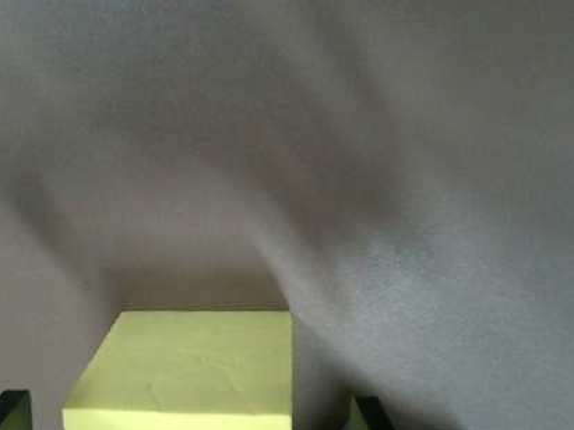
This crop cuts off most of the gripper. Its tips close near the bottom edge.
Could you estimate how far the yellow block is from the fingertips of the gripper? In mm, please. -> 19 millimeters
